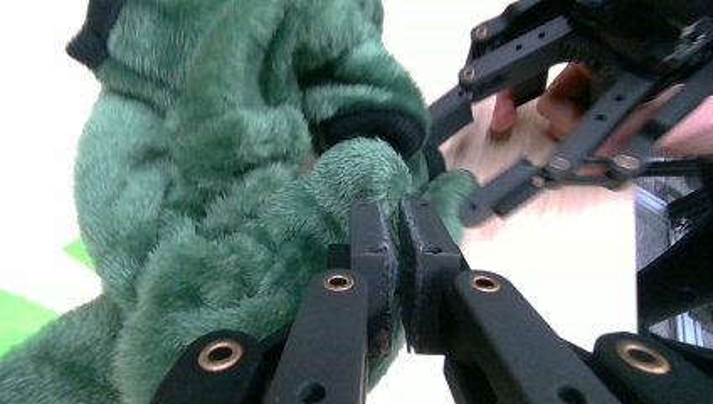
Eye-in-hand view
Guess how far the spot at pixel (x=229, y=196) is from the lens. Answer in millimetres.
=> 128 millimetres
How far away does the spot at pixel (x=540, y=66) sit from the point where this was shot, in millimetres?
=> 173 millimetres
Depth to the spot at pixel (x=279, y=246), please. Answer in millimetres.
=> 105 millimetres
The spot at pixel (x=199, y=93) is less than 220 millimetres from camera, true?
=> Yes
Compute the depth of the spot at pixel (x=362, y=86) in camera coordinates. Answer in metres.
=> 0.138 metres
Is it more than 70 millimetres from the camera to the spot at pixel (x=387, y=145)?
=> Yes
